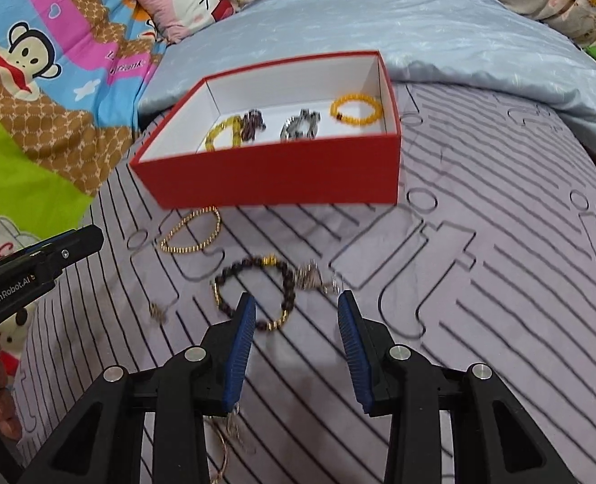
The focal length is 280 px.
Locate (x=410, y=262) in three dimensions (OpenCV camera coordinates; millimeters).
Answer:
(77, 14, 181)

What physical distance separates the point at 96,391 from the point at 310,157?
17.5cm

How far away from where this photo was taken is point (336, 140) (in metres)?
0.17

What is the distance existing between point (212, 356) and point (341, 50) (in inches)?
16.59

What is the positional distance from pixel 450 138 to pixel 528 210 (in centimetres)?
10.8

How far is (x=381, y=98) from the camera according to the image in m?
0.29

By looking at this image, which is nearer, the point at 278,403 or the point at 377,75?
the point at 278,403

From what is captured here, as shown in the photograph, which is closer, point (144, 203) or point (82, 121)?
point (144, 203)

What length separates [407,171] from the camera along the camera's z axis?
0.23 meters

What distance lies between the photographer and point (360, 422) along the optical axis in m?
0.13

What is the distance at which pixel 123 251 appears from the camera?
0.807ft

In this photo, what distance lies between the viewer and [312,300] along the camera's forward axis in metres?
0.18

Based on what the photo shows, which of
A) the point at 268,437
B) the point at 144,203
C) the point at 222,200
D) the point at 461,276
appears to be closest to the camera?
the point at 268,437

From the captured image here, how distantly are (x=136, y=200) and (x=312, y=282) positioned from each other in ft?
0.77

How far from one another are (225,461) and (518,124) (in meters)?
0.42

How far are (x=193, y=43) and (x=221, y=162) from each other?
670 mm

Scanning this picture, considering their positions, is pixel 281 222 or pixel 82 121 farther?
pixel 82 121

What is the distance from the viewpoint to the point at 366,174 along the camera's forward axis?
7.42 inches

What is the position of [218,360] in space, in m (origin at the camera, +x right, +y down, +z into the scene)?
(-0.024, 0.037, 0.079)

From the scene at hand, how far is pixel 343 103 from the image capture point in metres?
0.31

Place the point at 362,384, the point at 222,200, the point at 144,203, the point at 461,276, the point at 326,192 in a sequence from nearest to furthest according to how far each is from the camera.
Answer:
the point at 362,384 < the point at 461,276 < the point at 326,192 < the point at 222,200 < the point at 144,203

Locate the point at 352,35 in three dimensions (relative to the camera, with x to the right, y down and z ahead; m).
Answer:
(0.095, -0.354, 0.380)

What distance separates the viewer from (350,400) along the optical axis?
0.469 feet
